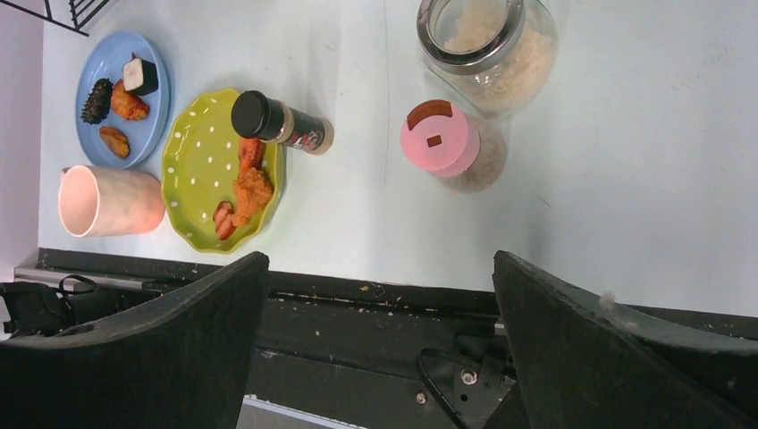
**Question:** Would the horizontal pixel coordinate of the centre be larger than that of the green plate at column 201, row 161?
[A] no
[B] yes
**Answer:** B

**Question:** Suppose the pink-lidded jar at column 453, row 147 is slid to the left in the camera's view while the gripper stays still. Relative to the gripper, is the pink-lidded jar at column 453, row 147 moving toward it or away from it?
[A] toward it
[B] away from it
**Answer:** A

